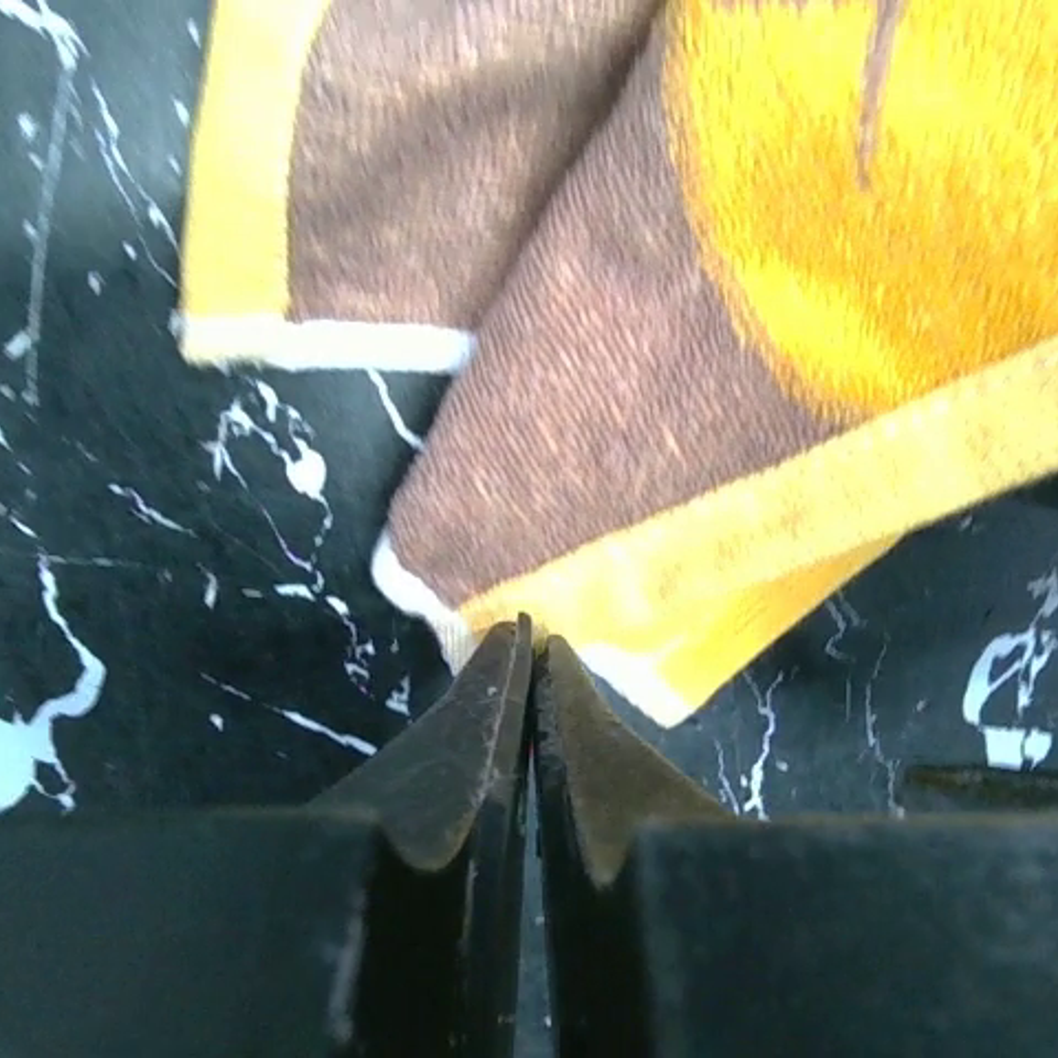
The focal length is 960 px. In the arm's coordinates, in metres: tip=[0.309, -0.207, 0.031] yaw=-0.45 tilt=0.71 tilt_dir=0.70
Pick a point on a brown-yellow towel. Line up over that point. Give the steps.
Brown-yellow towel: at (618, 419)
Where the gripper would land: (502, 627)
Gap right in the image ≈ 0.009 m
Gap up in the image ≈ 0.038 m
Image right, in the arm's axes = (cos(yaw), sin(yaw)) = (cos(-0.45), sin(-0.45)) = (0.900, -0.435)
Image up, in the arm's axes = (-sin(yaw), cos(yaw)) = (0.435, 0.900)
Move = gap right × image right + gap up × image up = 0.009 × (0.900, -0.435) + 0.038 × (0.435, 0.900) = (0.025, 0.030) m
Goal = tip + move = (0.309, -0.207) + (0.025, 0.030) = (0.334, -0.177) m
Distance to move = √(0.025² + 0.030²) = 0.039 m
Lined up before the move (within 0.02 m)? 0.039 ≥ 0.02, so no
